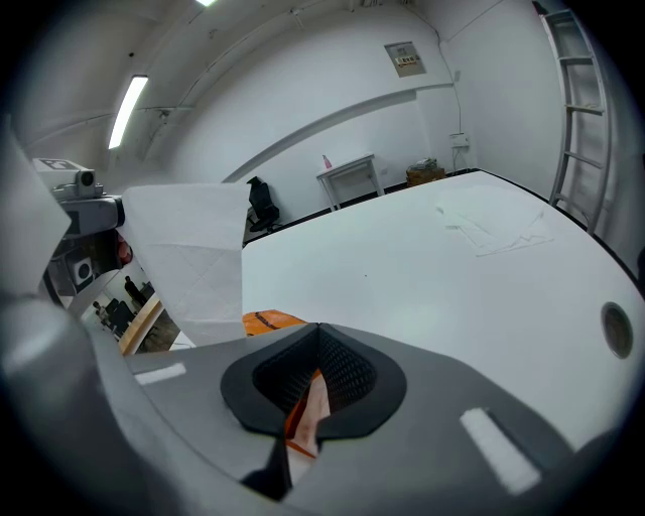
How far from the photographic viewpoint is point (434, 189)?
298mm

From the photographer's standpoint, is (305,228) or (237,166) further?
(237,166)

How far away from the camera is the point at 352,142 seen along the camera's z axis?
182.3 centimetres

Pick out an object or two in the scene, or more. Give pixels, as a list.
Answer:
- tissue (192, 251)

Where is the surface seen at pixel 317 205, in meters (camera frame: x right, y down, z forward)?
(-0.094, -0.800, 2.486)

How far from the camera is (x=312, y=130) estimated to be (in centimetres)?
177.6

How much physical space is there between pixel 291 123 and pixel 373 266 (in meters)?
2.363

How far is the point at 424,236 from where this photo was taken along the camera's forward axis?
205 mm

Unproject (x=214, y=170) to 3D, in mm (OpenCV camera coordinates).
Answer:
(-1930, -1443, 2142)

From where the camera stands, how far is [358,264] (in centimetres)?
22.7

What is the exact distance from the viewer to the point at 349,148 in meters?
1.880

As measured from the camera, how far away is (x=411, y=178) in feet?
5.732

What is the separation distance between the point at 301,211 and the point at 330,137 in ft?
4.139

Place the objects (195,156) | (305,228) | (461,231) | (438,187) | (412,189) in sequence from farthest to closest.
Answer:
(195,156) > (305,228) > (412,189) > (438,187) > (461,231)

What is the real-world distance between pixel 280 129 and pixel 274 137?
14.6 centimetres

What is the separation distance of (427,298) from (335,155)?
2338mm

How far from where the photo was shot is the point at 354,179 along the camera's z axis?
2161mm

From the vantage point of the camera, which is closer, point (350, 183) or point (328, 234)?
point (328, 234)
